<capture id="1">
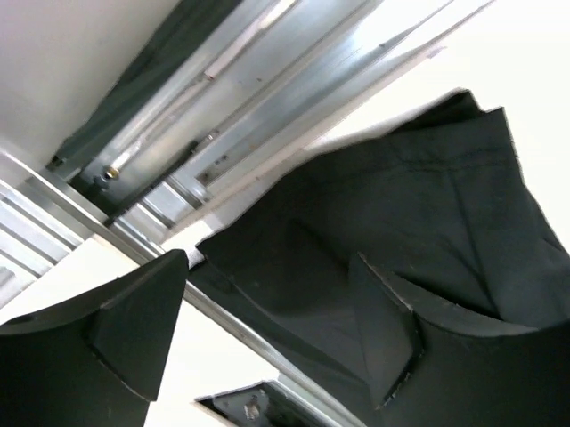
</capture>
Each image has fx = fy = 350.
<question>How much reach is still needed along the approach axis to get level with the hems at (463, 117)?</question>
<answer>4.5 centimeters</answer>
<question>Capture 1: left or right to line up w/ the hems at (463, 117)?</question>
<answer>right</answer>
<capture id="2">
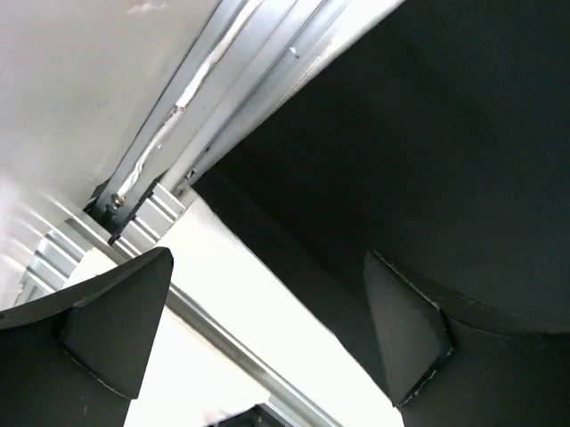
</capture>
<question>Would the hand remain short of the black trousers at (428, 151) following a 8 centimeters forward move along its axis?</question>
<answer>no</answer>
